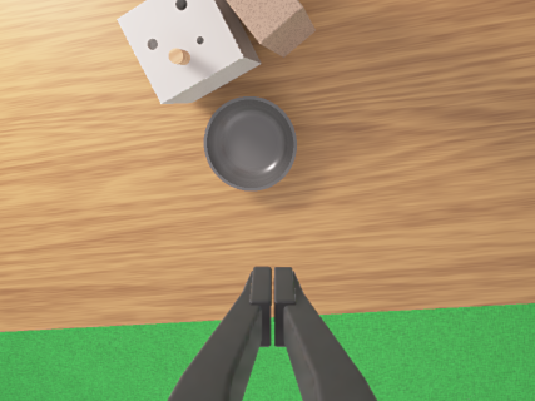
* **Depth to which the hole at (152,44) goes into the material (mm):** 6 mm
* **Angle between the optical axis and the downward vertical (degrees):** 16°
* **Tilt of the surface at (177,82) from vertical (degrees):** 90°
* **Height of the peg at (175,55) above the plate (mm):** 17 mm
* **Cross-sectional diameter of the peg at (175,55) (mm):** 12 mm
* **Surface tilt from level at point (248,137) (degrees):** 0°
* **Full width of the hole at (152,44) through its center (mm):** 9 mm
